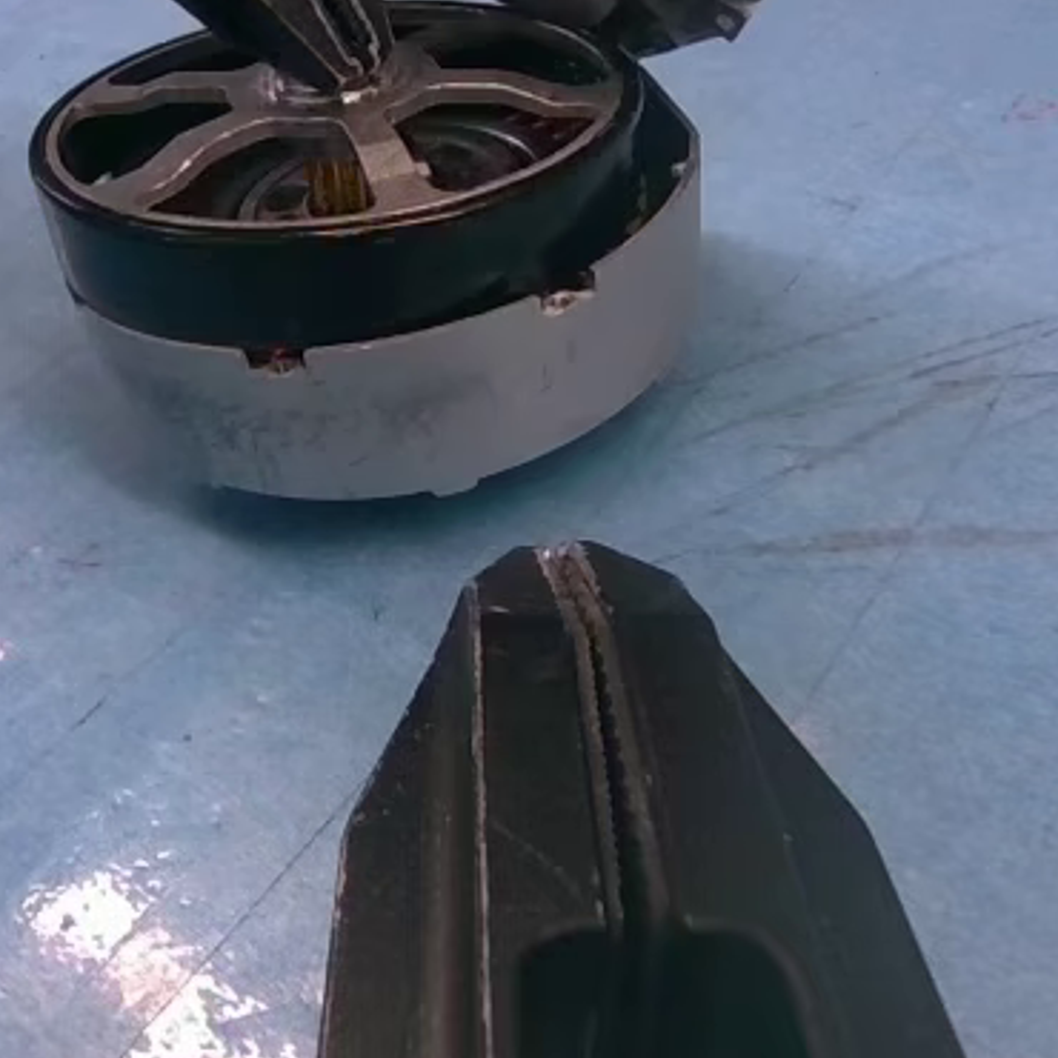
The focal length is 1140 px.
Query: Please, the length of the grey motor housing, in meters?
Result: 0.085
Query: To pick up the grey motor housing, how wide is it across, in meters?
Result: 0.053
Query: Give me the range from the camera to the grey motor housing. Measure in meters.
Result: 0.139
